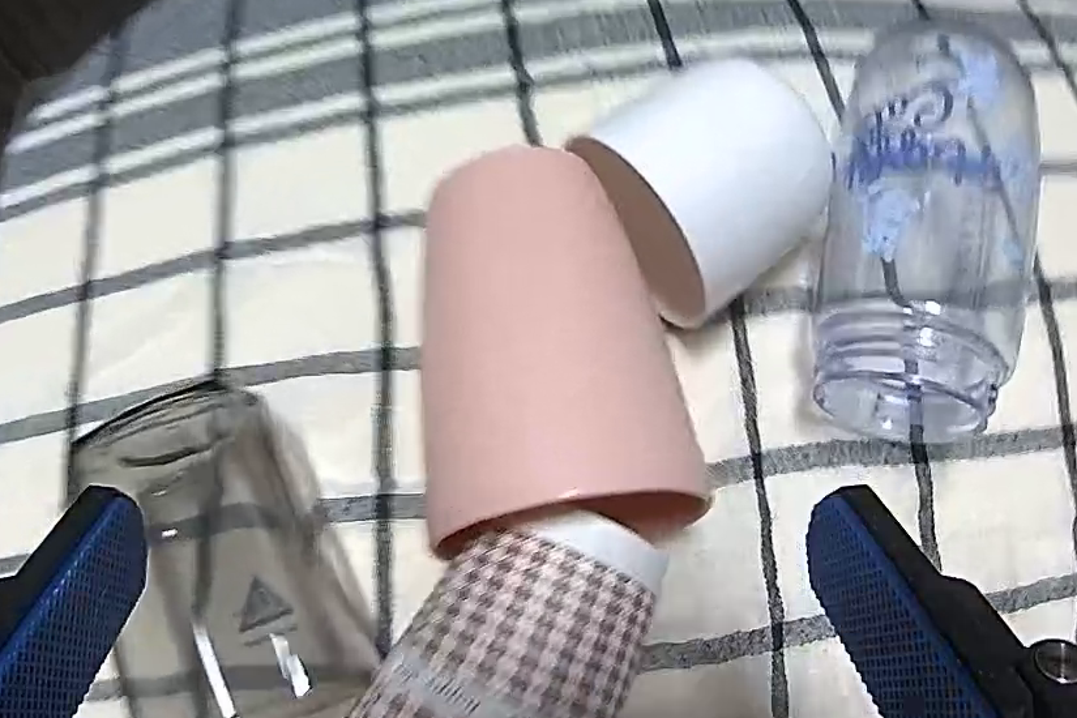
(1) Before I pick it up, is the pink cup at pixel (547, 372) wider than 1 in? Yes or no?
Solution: yes
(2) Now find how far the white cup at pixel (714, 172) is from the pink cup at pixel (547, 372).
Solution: 2.9 in
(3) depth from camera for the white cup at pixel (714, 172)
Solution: 8.2 in
